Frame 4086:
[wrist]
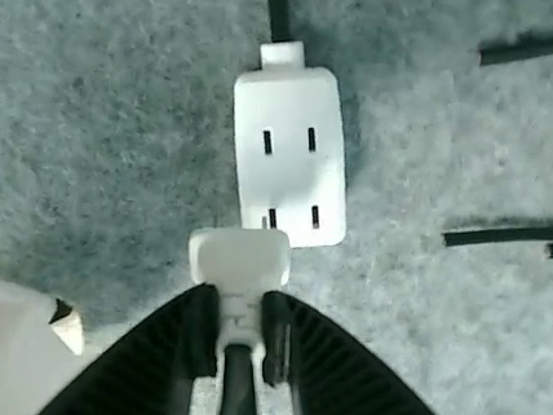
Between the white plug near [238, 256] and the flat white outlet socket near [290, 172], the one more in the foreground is the white plug.
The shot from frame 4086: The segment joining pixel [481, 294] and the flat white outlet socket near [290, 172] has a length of 88 mm.
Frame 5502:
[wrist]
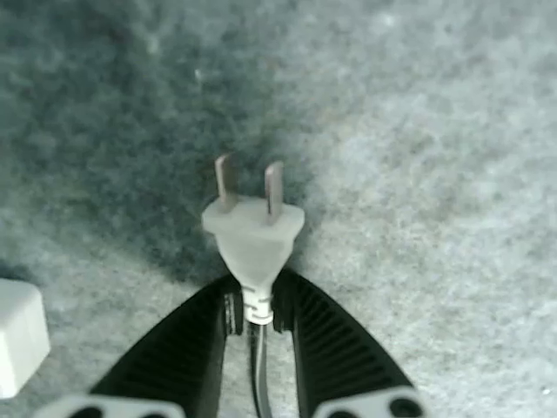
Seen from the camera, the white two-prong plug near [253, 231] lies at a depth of 96 mm.
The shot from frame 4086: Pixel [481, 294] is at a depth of 205 mm.
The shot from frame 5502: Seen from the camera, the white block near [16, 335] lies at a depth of 107 mm.
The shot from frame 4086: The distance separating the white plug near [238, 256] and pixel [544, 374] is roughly 150 mm.
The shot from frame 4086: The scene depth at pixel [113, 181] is 175 mm.
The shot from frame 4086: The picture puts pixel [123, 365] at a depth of 96 mm.
